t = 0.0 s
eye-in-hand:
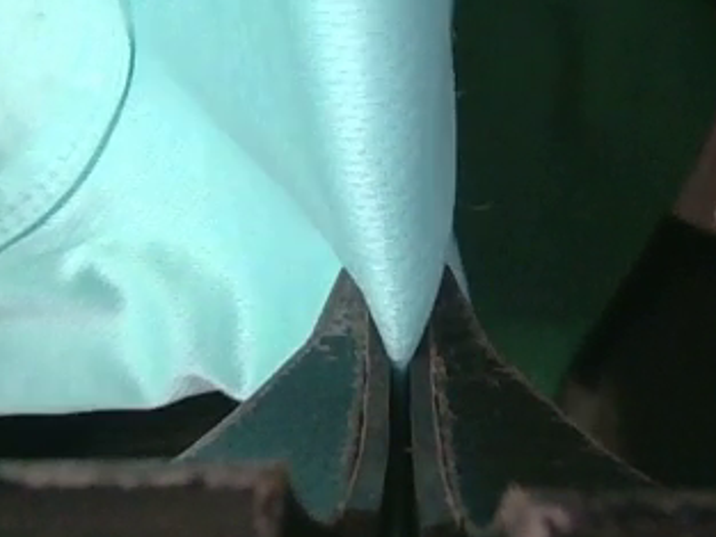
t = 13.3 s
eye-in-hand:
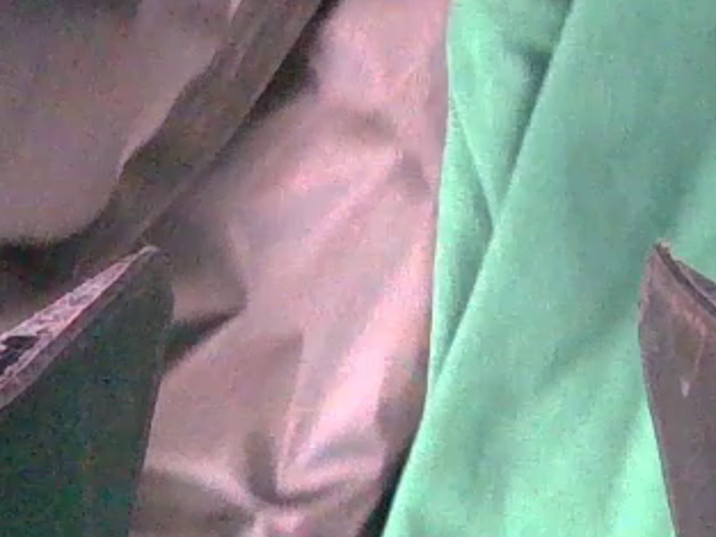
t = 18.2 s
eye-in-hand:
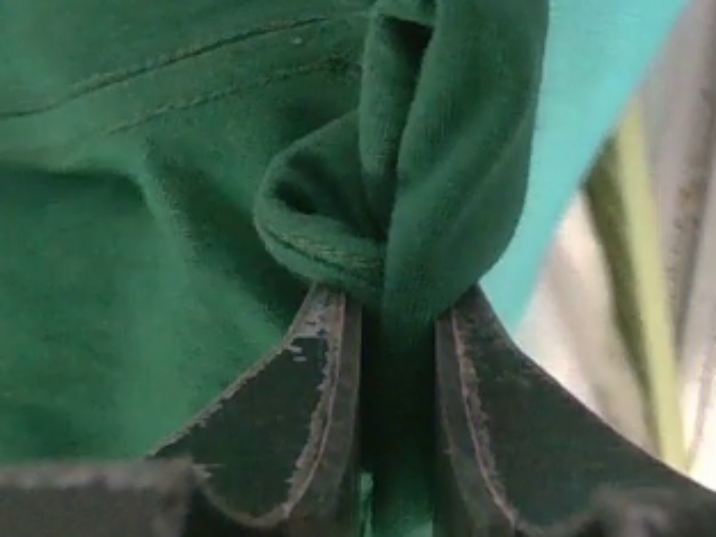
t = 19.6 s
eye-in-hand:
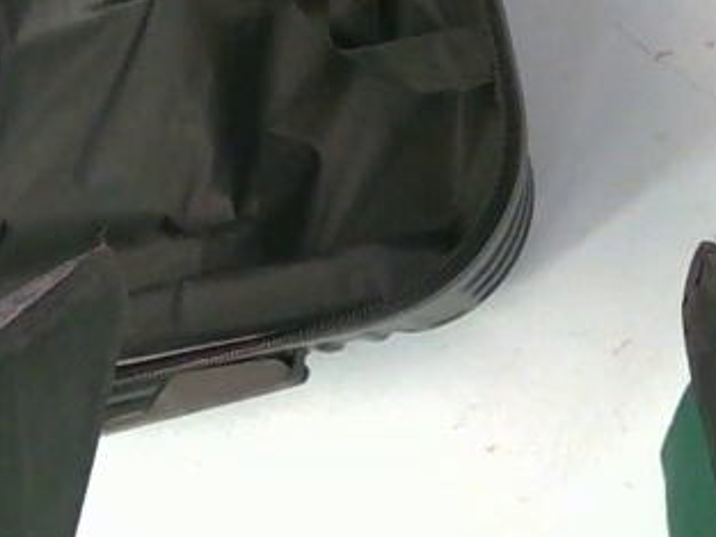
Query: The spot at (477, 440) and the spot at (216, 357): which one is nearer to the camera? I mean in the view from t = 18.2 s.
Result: the spot at (477, 440)
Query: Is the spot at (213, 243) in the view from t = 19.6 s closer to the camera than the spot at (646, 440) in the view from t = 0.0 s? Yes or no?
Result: no
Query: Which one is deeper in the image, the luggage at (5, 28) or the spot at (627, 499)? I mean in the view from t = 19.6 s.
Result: the luggage at (5, 28)
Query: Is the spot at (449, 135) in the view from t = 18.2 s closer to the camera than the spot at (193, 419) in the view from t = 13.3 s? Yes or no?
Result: yes
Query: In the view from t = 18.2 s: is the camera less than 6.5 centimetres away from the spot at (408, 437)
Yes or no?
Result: no
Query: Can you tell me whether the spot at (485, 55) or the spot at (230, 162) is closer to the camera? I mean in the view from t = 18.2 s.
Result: the spot at (485, 55)
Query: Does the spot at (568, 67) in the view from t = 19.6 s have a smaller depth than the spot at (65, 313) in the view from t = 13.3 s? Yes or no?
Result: no
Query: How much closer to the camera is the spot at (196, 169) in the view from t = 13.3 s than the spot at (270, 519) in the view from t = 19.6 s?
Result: 17.7 centimetres
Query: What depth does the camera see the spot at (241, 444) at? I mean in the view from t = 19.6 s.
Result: roughly 43.7 centimetres
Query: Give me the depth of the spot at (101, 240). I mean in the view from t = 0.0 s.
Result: roughly 21.5 centimetres
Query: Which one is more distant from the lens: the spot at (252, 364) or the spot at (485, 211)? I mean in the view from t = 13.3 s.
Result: the spot at (252, 364)
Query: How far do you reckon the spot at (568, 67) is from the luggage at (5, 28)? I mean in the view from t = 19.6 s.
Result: roughly 27.4 centimetres
